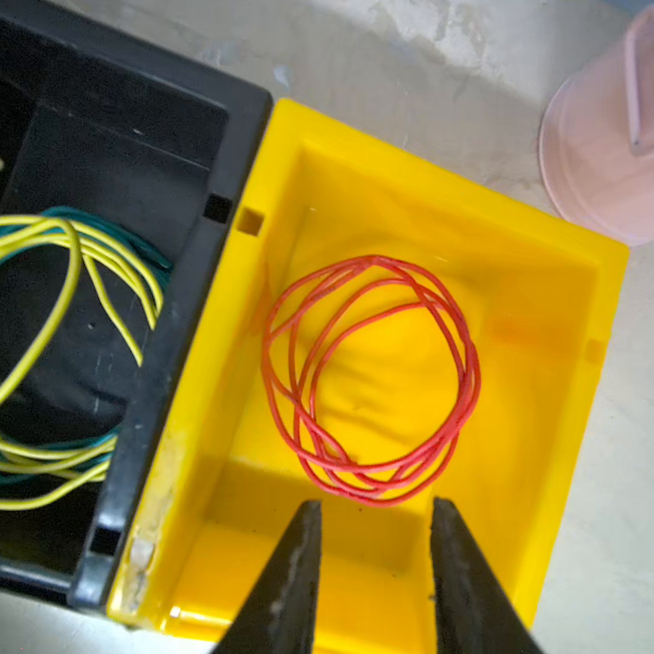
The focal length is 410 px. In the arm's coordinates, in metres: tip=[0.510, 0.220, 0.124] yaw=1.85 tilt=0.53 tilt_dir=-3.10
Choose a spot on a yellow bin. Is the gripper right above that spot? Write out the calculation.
Yellow bin: pixel (543, 293)
Where the gripper would land: (344, 423)
Error right in the image ≈ 0.071 m
Error up in the image ≈ 0.055 m
Image right, in the arm's axes = (cos(yaw), sin(yaw)) = (cos(1.85), sin(1.85)) = (-0.276, 0.961)
Image up, in the arm's axes = (-sin(yaw), cos(yaw)) = (-0.961, -0.276)
Move = error right × image right + error up × image up = 0.071 × (-0.276, 0.961) + 0.055 × (-0.961, -0.276) = (-0.072, 0.053) m
New position = tip + move = (0.510, 0.220) + (-0.072, 0.053) = (0.438, 0.273) m
Length of the move = √((-0.072)² + 0.053²) = 0.089 m
Lined up (within 0.02 m)? 0.089 ≥ 0.02, so no
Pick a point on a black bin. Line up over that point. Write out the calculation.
Black bin: pixel (176, 344)
Where the gripper would land: (344, 423)
Error right in the image ≈ -0.051 m
Error up in the image ≈ 0.040 m
Image right, in the arm's axes = (cos(yaw), sin(yaw)) = (cos(1.85), sin(1.85)) = (-0.276, 0.961)
Image up, in the arm's axes = (-sin(yaw), cos(yaw)) = (-0.961, -0.276)
Move = error right × image right + error up × image up = -0.051 × (-0.276, 0.961) + 0.040 × (-0.961, -0.276) = (-0.024, -0.060) m
New position = tip + move = (0.510, 0.220) + (-0.024, -0.060) = (0.486, 0.160) m
Length of the move = √((-0.024)² + (-0.060)²) = 0.065 m
Lined up before the move (within 0.02 m)? 0.065 ≥ 0.02, so no
